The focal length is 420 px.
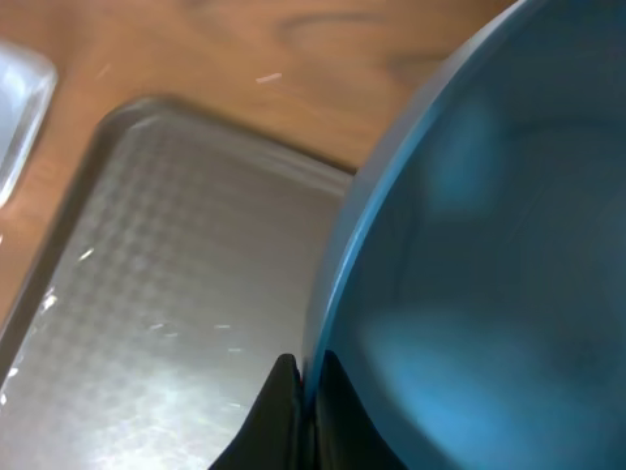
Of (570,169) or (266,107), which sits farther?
(266,107)

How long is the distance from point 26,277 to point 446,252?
37.2 centimetres

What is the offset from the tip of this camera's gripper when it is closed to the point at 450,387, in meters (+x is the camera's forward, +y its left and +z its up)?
(0.048, -0.049, -0.017)

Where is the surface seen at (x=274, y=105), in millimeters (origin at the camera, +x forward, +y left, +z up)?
(383, 35, 118)

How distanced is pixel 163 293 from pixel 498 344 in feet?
0.946

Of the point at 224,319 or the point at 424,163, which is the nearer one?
the point at 424,163

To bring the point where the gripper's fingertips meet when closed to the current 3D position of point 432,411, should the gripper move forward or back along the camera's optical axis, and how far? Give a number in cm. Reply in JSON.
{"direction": "forward", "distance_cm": 4.9}

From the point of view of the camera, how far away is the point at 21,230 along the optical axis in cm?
36.6

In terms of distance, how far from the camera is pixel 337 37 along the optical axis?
0.390 metres

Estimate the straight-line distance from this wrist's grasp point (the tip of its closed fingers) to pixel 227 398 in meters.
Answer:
0.283

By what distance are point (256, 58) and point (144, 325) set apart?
259mm

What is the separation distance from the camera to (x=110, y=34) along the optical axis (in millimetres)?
388

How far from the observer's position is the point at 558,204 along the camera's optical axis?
13.7cm

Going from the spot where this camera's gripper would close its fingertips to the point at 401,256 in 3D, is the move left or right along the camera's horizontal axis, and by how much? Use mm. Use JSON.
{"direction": "right", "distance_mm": 30}

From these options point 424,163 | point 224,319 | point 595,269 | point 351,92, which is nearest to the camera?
point 424,163

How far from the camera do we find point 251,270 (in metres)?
0.363

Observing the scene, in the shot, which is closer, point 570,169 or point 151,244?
point 570,169

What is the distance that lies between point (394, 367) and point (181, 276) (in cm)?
26.4

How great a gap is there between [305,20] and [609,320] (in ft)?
1.154

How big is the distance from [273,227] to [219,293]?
7.2 centimetres

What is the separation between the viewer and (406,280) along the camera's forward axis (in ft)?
0.427

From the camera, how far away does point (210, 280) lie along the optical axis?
361mm

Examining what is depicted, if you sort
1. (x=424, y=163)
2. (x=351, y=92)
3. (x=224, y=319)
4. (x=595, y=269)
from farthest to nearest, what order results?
(x=351, y=92)
(x=224, y=319)
(x=595, y=269)
(x=424, y=163)

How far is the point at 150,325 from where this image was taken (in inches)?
14.01

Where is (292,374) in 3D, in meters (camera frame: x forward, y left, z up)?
(0.080, 0.004, -0.026)

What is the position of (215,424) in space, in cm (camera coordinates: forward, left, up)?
(34.7, 8.0, -15.7)

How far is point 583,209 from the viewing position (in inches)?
5.47
